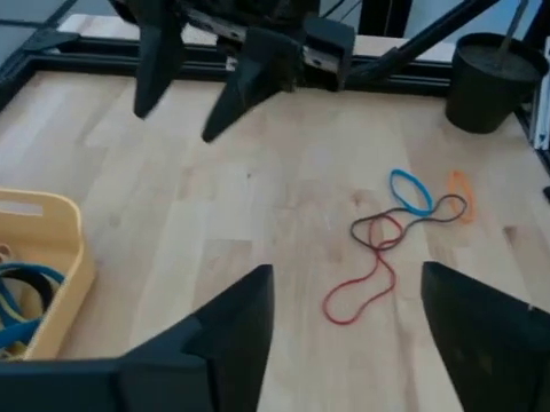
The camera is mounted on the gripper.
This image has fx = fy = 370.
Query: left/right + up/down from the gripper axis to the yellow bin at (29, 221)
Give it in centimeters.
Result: left 26.0cm, then down 6.5cm
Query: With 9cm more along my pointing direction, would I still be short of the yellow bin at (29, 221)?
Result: yes
